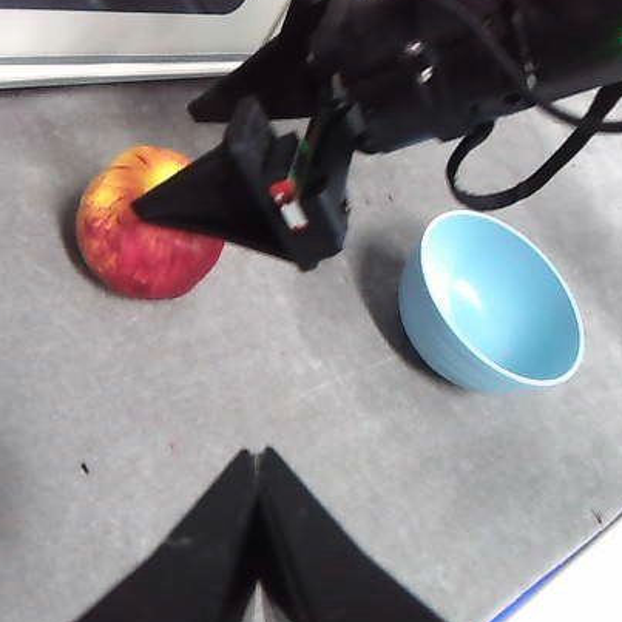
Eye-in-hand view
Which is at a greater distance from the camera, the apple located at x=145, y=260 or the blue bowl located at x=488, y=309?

the blue bowl

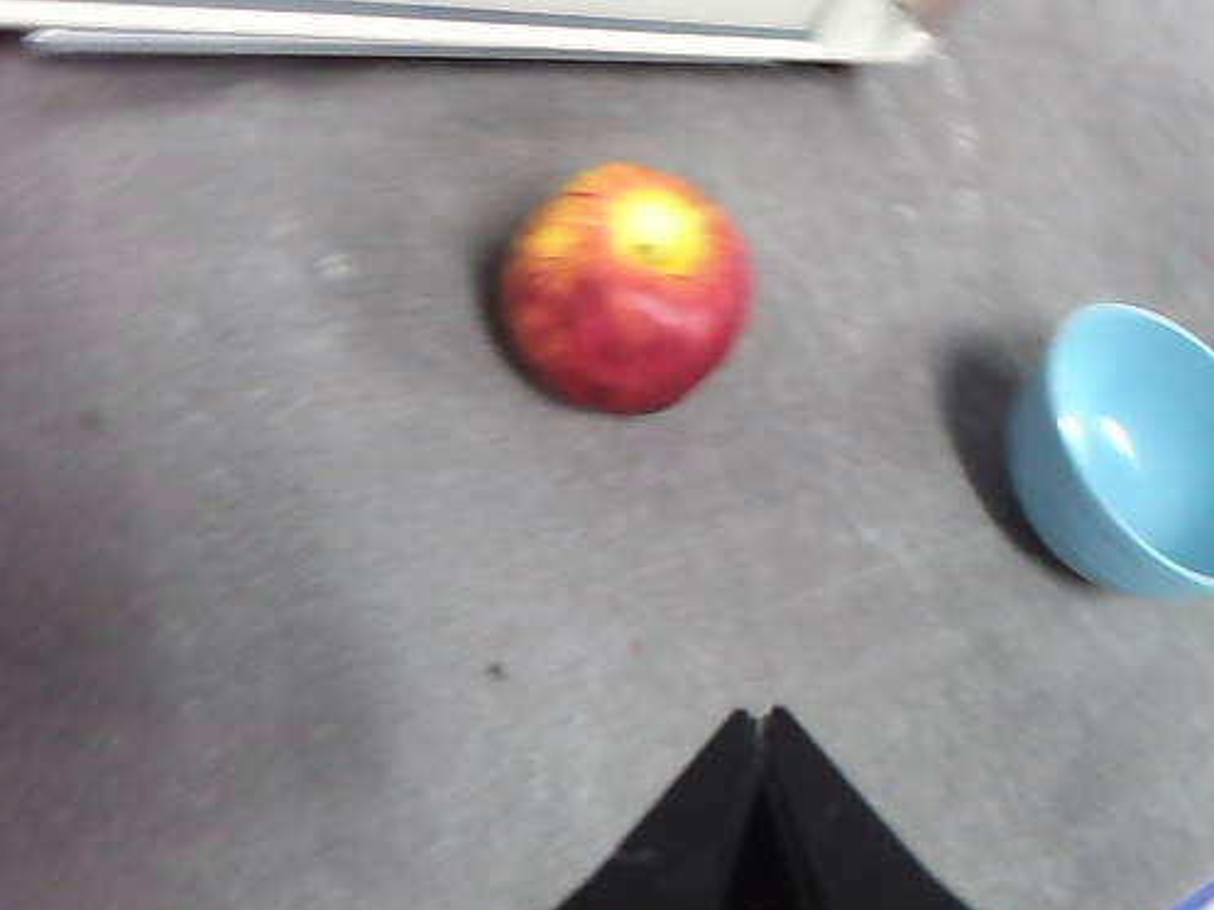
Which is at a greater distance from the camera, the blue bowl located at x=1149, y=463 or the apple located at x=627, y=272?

the blue bowl

